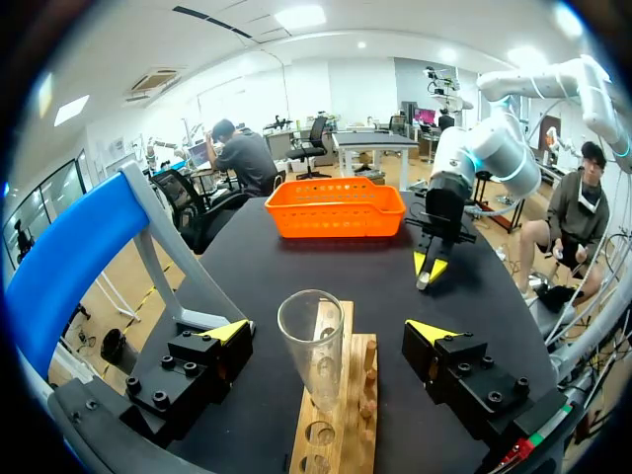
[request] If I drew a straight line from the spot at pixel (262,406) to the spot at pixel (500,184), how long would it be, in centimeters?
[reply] approx. 450.2 cm
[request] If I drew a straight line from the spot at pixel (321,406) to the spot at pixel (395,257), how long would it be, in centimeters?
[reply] approx. 30.0 cm
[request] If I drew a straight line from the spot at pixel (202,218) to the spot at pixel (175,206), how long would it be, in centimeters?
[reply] approx. 36.2 cm
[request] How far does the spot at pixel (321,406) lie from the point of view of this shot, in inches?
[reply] approx. 6.5 in
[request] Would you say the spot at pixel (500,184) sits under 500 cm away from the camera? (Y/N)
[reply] Y
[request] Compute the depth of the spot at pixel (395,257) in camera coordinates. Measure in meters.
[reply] approx. 0.391 m
